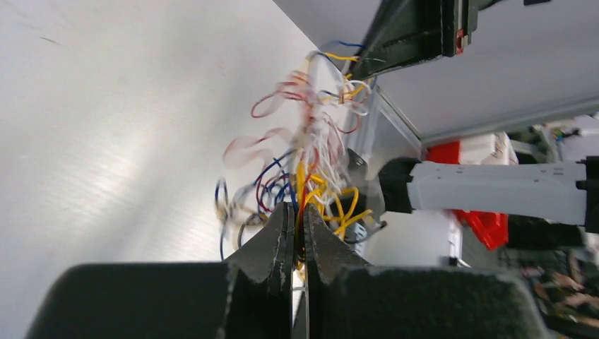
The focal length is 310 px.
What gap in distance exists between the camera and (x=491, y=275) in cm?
3.3

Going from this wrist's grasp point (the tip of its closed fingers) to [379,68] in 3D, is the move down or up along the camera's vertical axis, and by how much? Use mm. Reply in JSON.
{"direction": "up", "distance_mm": 113}

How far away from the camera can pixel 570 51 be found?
0.530m

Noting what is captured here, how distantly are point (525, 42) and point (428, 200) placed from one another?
0.349 meters

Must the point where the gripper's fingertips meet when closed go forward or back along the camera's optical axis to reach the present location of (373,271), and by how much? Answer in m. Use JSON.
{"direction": "back", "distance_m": 0.116}

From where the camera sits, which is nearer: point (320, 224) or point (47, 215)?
point (320, 224)

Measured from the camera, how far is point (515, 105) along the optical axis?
0.664m

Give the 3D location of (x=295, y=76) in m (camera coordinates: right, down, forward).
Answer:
(-0.014, -0.167, 0.535)

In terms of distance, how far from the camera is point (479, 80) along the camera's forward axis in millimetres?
631

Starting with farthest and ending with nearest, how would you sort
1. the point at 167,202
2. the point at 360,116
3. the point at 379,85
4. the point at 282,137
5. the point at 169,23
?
the point at 379,85 > the point at 360,116 > the point at 282,137 > the point at 169,23 > the point at 167,202

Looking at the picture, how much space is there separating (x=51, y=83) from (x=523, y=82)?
761mm

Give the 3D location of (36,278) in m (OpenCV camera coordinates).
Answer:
(-0.237, 0.094, 0.268)

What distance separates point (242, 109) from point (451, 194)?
325mm

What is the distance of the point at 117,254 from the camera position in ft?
1.025

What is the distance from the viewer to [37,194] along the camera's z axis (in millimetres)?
276

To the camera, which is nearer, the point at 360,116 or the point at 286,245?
the point at 286,245

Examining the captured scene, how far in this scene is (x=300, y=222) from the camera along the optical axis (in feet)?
0.378

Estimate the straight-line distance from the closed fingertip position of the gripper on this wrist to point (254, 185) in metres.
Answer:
0.300

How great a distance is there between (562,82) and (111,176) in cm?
77.3

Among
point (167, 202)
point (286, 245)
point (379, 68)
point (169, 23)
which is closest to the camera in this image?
point (286, 245)

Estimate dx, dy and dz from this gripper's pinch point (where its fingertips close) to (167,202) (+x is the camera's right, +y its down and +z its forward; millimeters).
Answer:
(-157, 16, 205)

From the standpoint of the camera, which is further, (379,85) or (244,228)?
(379,85)

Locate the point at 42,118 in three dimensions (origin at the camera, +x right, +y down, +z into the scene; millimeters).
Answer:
(-248, -51, 287)

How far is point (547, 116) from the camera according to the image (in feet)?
2.098

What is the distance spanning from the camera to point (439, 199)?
0.450m

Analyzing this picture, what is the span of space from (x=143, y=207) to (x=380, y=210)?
36.3 centimetres

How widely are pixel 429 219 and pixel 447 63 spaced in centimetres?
39.4
